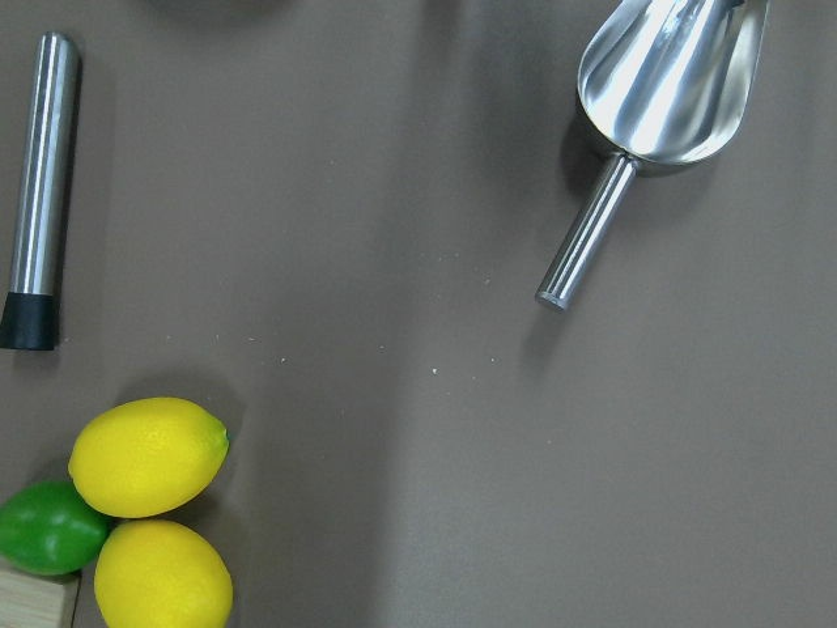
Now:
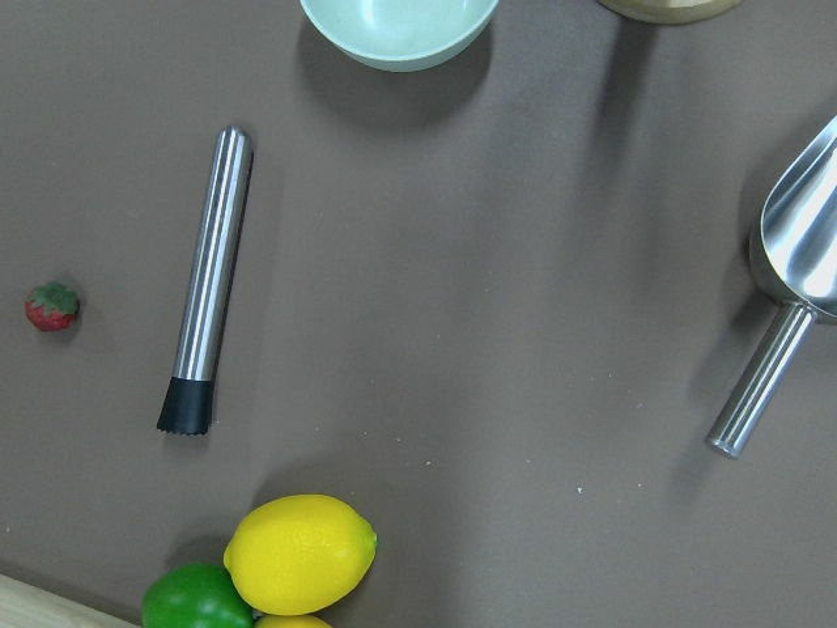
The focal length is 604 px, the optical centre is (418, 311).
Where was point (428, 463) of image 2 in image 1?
[283, 360]
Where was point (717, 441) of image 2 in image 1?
[544, 294]
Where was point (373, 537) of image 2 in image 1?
[222, 431]
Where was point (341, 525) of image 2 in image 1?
[185, 420]
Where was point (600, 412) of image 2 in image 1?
[450, 292]
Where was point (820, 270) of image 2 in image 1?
[645, 124]
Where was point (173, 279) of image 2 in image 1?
[8, 197]
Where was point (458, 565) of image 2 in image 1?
[320, 458]
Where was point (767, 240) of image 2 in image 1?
[586, 97]
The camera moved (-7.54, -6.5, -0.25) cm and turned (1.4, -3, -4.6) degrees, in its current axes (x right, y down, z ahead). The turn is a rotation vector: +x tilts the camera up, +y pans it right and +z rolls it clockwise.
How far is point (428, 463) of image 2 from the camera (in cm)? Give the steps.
Match in image 1: (283, 360)
Lens distortion: small
Corrected for the turn = (283, 360) rotated by (-1.4, 3, 4.6) degrees = (312, 365)
Disparity in x = 312 - 428 = -116 px
Pixels from centre = 312 - 418 = -106 px
Depth = (focal length * move right - pixels from centre * move ahead) / disparity = (604 * (-7.54) - (-106) * (-0.25)) / (-116) = (-4554.16 - 26.5) / (-116) = -4580.66 / (-116) = 39.5 cm
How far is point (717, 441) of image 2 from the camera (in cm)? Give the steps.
Match in image 1: (544, 294)
Lens distortion: small
Corrected for the turn = (544, 294) rotated by (-1.4, 3, 4.6) degrees = (578, 320)
Disparity in x = 578 - 717 = -139 px
Pixels from centre = 578 - 418 = 160 px
Depth = (focal length * move right - pixels from centre * move ahead) / disparity = (604 * (-7.54) - 160 * (-0.25)) / (-139) = (-4554.16 - (-40)) / (-139) = -4514.16 / (-139) = 32.5 cm
